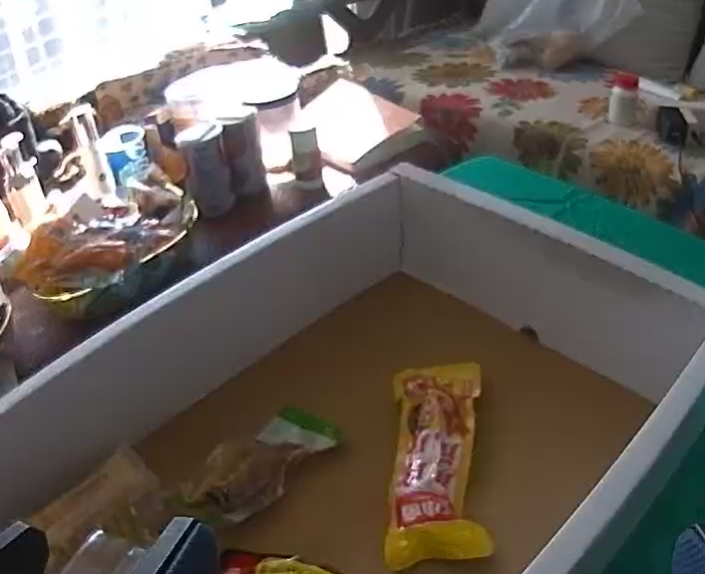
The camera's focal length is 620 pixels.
how far is the point at 502,396 from the point at 76,92 in real life
Use centimetres. Round it. Tell me briefly.
Best guess: 112 centimetres.

Find the distance between the point at 93,539 and the point at 643,79. Use centimetres. Round it. Tell me briefly.
Roughly 117 centimetres.

What distance is there between the point at 381,67 and the point at 124,306 (centimetres)? Round it. Tell me briefly.
Close to 89 centimetres.

distance from camera to the point at 381,67 (centimetres)? Round it. Answer in a sentence.
I'd say 135 centimetres.

Check: the point at 76,92 nearer than 90 centimetres to camera?
No.

